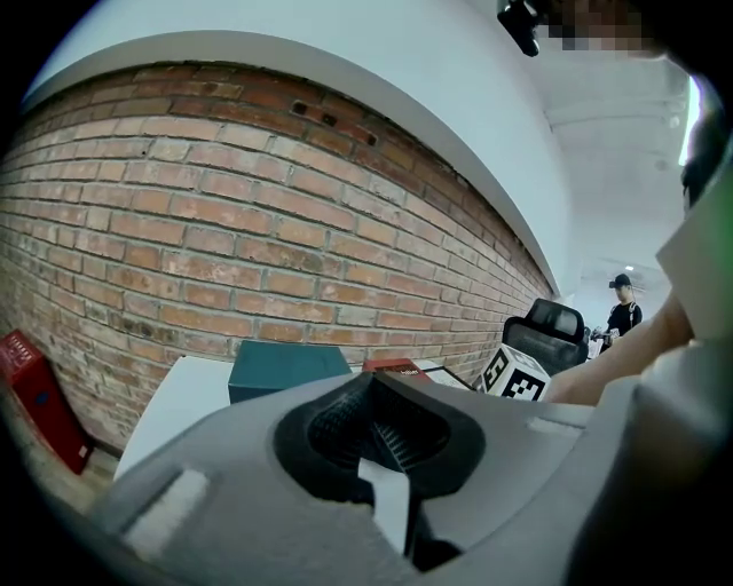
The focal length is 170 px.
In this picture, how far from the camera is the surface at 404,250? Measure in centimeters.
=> approx. 48.6 centimeters
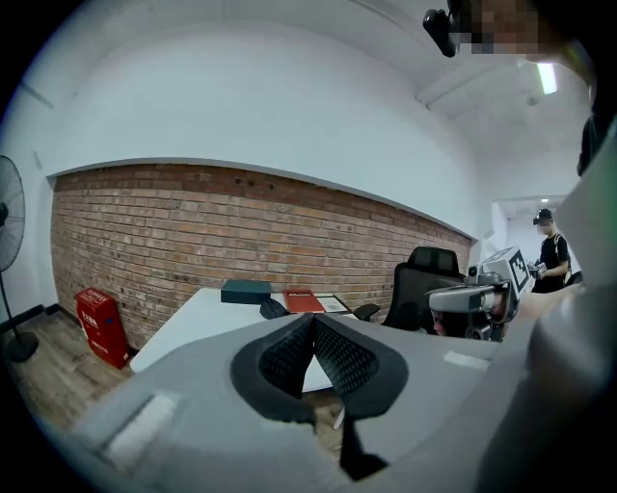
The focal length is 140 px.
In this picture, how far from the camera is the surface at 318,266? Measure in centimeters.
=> approx. 91.3 centimeters
